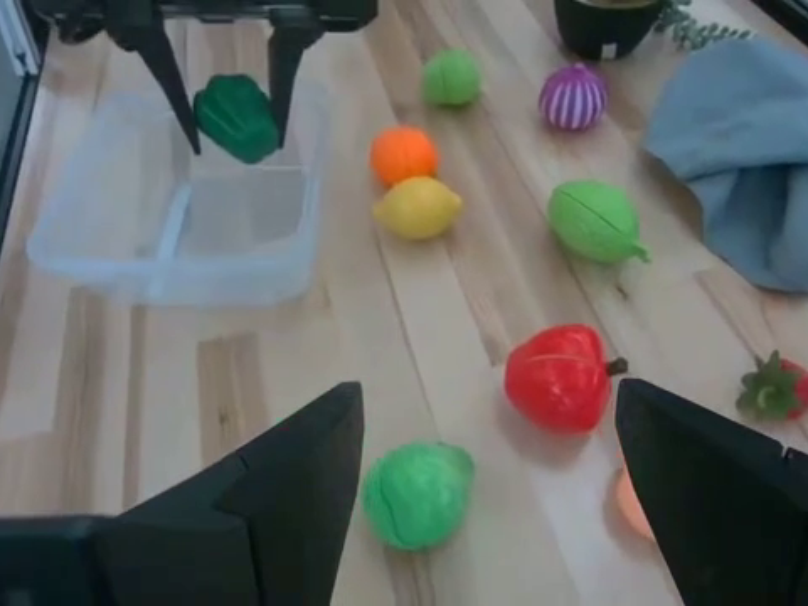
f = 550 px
- If the two were slid sideways, each keeping its distance from the camera, until they overlapped in the picture, which of the green fruit at <450, 73> or the bright green toy veg at <416, 485> would be partly hidden?
= the green fruit
- If pixel rows were numbered from the bottom of the photo upward, which of the lemon at <416, 209> or the green fruit at <450, 73> would sit on a lower-numbered row?
= the lemon
- If you set aside whichever of the green fruit at <450, 73> and the bright green toy veg at <416, 485> is farther from the camera, is the bright green toy veg at <416, 485> what remains?
= yes
